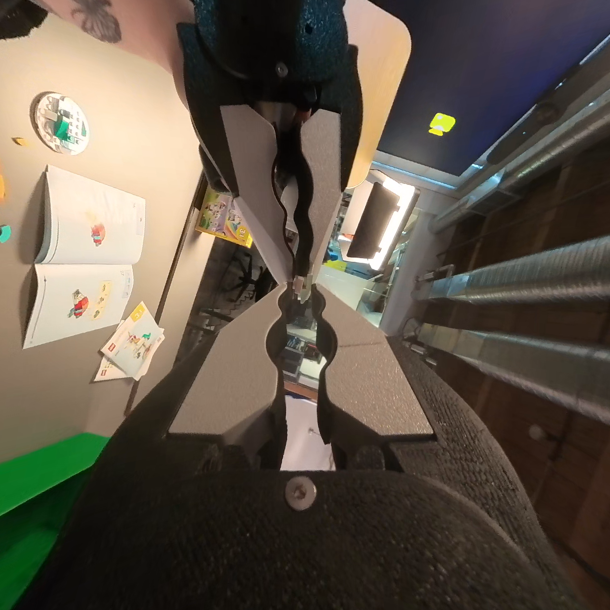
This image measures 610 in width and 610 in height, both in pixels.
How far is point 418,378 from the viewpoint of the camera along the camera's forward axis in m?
0.08

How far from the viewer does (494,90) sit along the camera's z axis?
4.832 feet

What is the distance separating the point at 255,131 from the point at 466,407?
14.5 centimetres

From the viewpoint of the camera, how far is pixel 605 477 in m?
1.66

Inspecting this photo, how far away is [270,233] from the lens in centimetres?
14.3

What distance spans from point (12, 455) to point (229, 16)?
0.62 meters

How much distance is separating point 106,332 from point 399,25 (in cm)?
87.2

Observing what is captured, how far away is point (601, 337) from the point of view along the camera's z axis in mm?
2273

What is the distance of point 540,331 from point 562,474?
134.8 centimetres

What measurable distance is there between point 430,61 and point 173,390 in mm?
2018

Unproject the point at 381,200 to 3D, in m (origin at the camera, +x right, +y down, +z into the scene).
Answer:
(0.173, -0.237, 0.611)

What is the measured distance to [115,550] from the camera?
0.04m

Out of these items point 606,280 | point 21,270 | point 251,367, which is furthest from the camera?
point 606,280

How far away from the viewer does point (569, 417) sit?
228.1 centimetres

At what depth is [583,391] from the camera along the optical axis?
1.65 m

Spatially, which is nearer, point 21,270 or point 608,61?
point 21,270

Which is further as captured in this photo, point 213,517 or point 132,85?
point 132,85

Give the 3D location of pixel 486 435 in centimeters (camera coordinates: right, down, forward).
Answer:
(4.4, 3.2, 6.4)

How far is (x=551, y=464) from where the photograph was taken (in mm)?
2274

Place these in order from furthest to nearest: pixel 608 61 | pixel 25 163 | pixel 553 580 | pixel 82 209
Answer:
pixel 608 61
pixel 82 209
pixel 25 163
pixel 553 580

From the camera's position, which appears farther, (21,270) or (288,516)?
(21,270)

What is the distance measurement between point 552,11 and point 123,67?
66.03 inches

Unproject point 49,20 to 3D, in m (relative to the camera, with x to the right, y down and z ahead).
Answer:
(-0.268, -0.296, 0.280)
